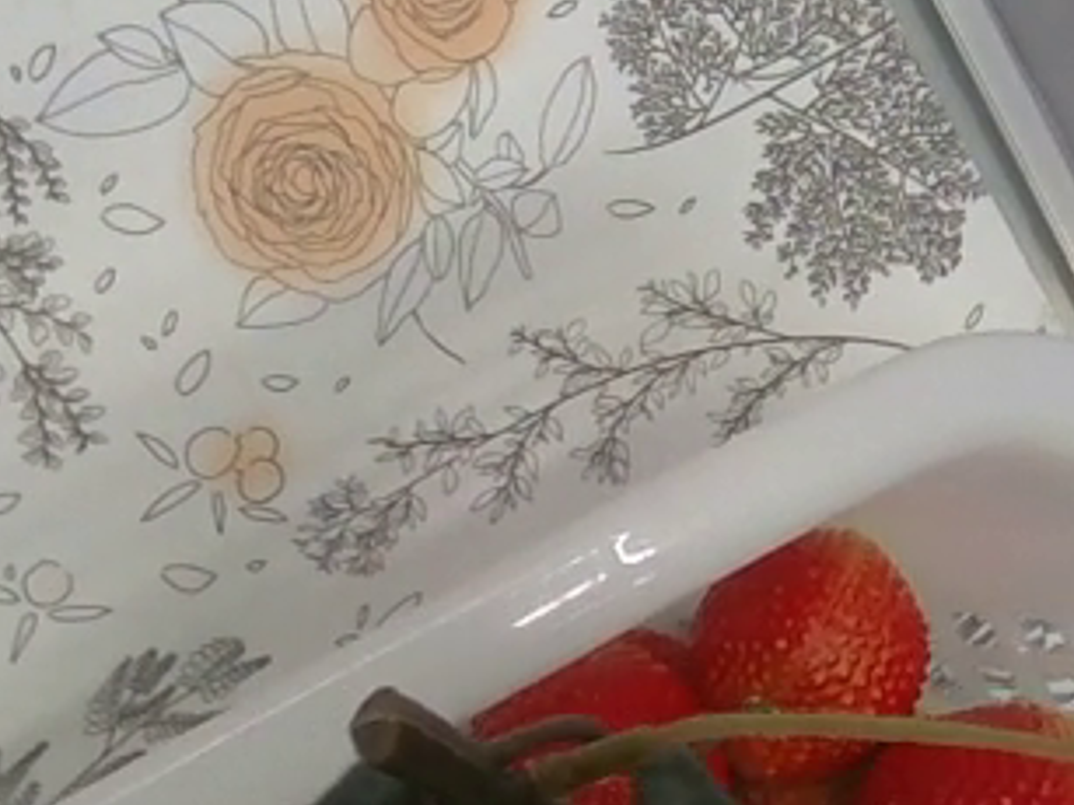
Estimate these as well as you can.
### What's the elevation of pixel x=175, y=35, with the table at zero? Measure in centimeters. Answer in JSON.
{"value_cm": 0.0}

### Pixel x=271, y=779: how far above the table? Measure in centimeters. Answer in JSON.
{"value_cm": 10.3}

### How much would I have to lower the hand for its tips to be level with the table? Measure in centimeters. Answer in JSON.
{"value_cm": 11.1}

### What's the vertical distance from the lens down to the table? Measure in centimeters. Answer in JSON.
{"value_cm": 25.1}

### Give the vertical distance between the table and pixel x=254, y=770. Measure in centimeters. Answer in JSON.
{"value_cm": 10.2}

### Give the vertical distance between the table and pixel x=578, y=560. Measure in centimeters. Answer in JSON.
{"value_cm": 10.2}

